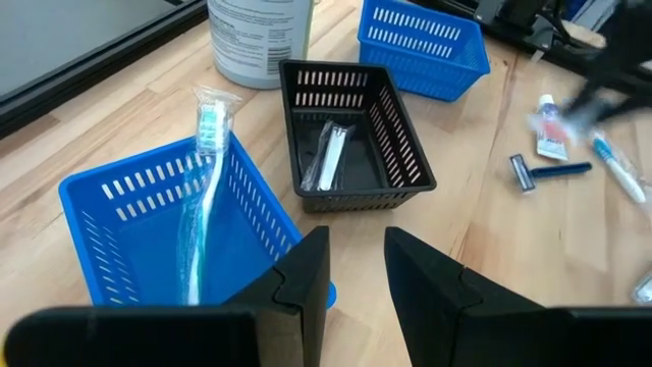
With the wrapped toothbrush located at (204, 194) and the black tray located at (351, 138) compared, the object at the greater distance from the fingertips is the black tray.
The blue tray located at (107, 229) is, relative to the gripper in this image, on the left.
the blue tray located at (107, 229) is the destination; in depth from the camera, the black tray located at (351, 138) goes closer
